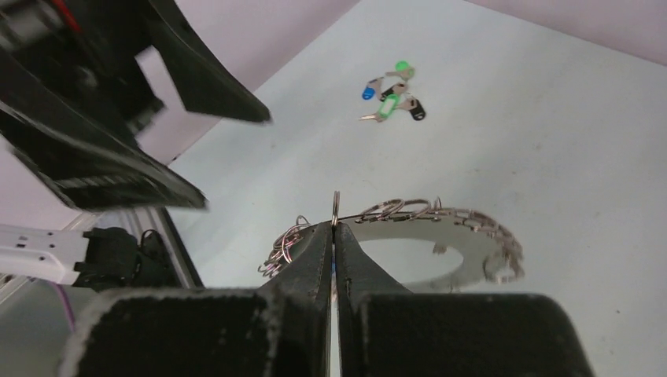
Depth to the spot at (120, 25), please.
206 mm
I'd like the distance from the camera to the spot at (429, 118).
548 mm
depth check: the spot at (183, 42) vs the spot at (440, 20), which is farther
The spot at (440, 20)
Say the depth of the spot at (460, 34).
610 mm
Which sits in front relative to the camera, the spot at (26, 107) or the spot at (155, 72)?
The spot at (26, 107)
